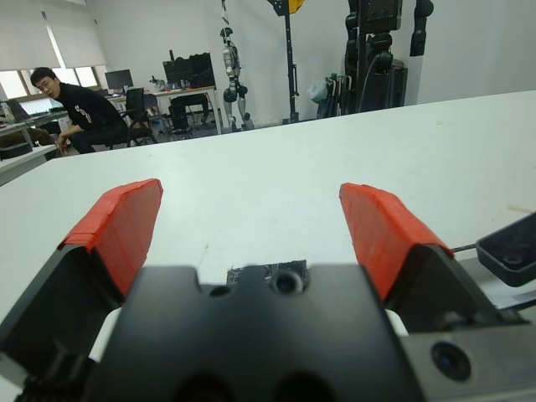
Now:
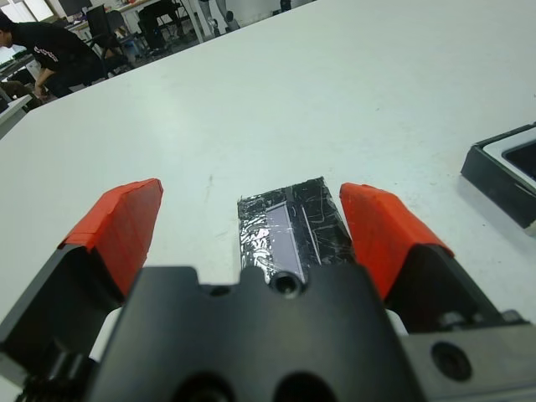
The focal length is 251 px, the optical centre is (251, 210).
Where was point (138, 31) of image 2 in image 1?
[167, 113]
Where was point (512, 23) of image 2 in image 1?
[480, 157]
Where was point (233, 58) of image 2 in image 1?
[244, 150]
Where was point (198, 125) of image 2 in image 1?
[205, 198]
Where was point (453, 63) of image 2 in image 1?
[425, 184]
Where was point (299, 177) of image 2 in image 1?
[287, 259]
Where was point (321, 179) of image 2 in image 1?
[305, 262]
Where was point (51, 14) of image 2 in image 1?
[95, 84]
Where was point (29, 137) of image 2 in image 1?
[44, 181]
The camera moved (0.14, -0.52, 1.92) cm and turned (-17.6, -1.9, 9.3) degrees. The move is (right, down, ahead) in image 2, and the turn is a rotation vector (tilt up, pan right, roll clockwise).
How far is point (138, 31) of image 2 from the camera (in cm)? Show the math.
In image 1: (167, 113)
Lens distortion: small
Without the rotation = (167, 113) rotated by (17.6, 1.9, -9.3) degrees = (138, 30)
Disparity in y = 30 − 31 = -1 px, too small to triangulate
Depth ≈ 346.0 cm
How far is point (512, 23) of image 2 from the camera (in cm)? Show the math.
In image 1: (480, 157)
Lens distortion: too large to triangulate
Depth ≈ 25.6 cm
